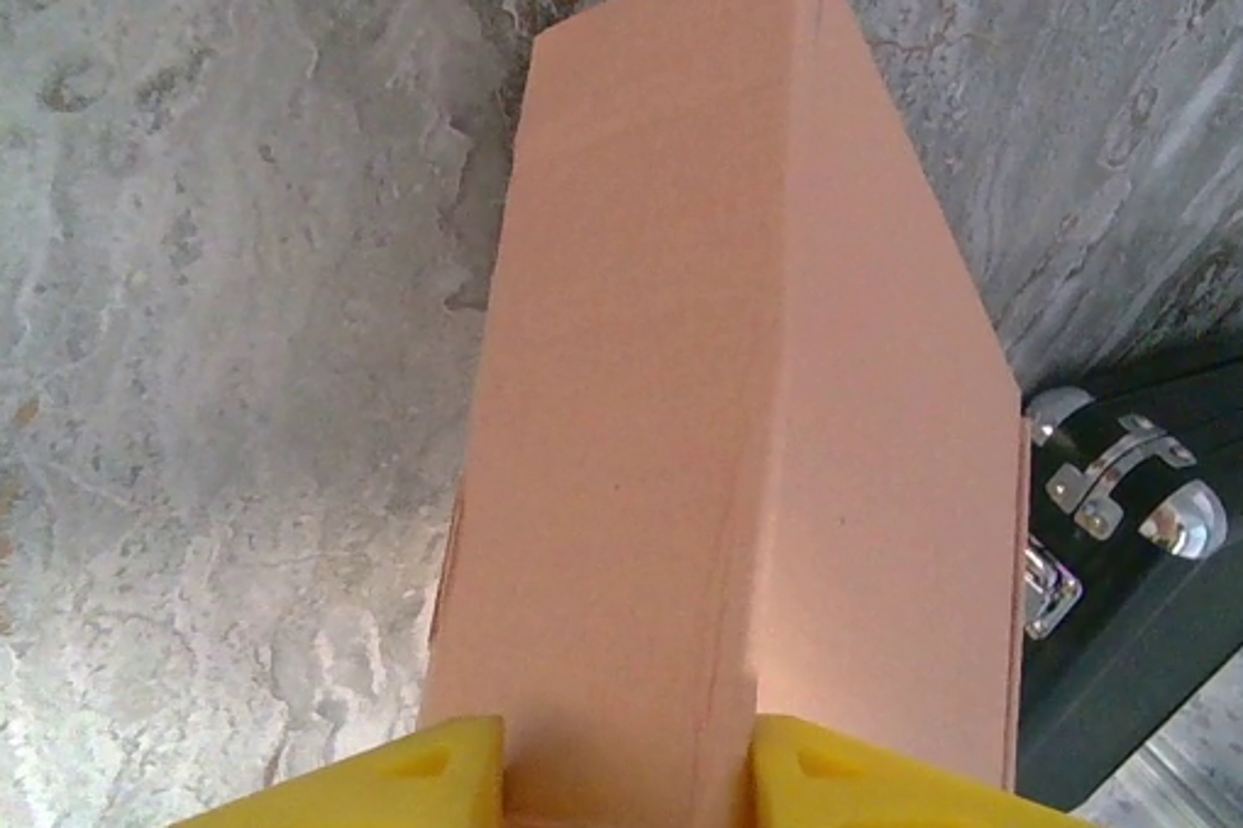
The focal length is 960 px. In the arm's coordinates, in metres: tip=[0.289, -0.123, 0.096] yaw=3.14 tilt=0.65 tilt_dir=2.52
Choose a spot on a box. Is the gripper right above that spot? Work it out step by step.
Box: at (738, 384)
Spot straight below the gripper: (316, 301)
Error right in the image ≈ 0.025 m
Error up in the image ≈ 0.026 m, after correcting for the viewing angle (in raw pixels, the point is below the landing spot)
Image right, in the arm's axes = (cos(yaw), sin(yaw)) = (cos(3.14), sin(3.14)) = (-1.000, 0.002)
Image up, in the arm's axes = (-sin(yaw), cos(yaw)) = (-0.002, -1.000)
Move = error right × image right + error up × image up = 0.025 × (-1.000, 0.002) + 0.026 × (-0.002, -1.000) = (-0.025, -0.026) m
Target = tip + move = (0.289, -0.123) + (-0.025, -0.026) = (0.264, -0.149) m
Distance to move = √((-0.025)² + (-0.026)²) = 0.036 m
Lined up (within 0.02 m)? 0.036 ≥ 0.02, so no
